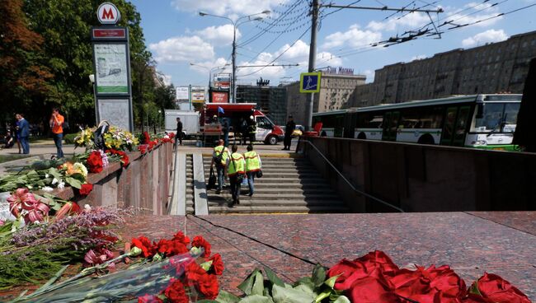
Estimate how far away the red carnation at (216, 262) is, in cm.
147.4
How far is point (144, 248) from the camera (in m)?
1.57
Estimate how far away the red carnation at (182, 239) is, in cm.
163.8
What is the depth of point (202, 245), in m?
1.62
